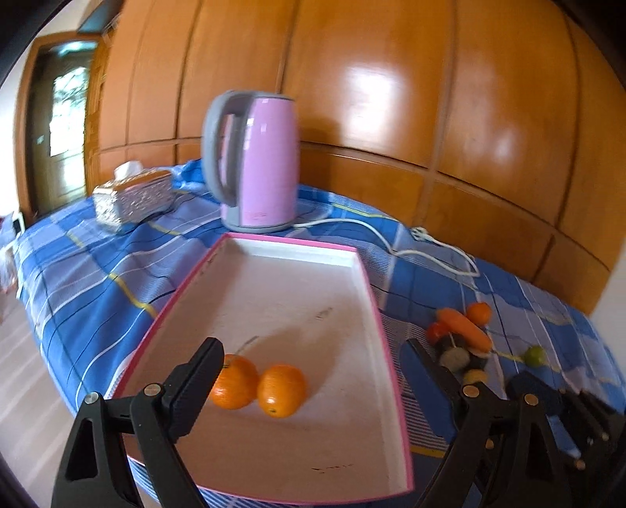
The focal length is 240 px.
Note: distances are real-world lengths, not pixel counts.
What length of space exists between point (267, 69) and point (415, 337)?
66.4 centimetres

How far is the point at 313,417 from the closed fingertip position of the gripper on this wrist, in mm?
72

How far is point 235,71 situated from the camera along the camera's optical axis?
46.3 cm

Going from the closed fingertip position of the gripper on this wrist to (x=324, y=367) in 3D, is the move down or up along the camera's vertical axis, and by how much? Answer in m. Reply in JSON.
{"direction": "down", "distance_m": 0.046}

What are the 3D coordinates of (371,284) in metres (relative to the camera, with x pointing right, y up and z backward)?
(0.082, -0.017, -0.322)

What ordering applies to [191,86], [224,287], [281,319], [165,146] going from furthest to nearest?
1. [165,146]
2. [191,86]
3. [224,287]
4. [281,319]

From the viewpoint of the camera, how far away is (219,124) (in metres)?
0.27

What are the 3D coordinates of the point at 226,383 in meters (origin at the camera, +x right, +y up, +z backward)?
(-0.053, -0.070, -0.134)

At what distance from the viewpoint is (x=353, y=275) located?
317 millimetres

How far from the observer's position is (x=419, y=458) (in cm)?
12.4

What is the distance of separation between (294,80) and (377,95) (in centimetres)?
20.6

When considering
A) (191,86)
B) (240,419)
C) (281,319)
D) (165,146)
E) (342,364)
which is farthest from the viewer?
(165,146)

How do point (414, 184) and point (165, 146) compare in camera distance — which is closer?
point (414, 184)

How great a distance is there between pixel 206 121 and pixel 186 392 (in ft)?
1.10

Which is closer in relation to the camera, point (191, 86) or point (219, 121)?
point (219, 121)

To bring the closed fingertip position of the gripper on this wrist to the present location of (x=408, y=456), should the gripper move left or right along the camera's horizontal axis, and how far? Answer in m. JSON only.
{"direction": "right", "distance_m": 0.058}

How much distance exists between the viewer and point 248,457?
0.380ft

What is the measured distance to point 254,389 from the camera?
5.49 inches

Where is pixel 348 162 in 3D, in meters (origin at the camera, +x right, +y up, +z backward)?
(0.085, 0.252, -0.508)

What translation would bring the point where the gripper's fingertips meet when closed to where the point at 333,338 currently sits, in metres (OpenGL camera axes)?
(0.021, -0.028, -0.092)

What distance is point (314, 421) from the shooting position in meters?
0.15

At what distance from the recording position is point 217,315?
0.22 metres

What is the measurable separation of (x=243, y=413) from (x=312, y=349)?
0.281 ft

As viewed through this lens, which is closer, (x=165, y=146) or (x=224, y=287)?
(x=224, y=287)

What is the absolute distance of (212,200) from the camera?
52.4cm

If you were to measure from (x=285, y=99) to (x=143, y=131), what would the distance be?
74.1 centimetres

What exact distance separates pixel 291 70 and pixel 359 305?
567 millimetres
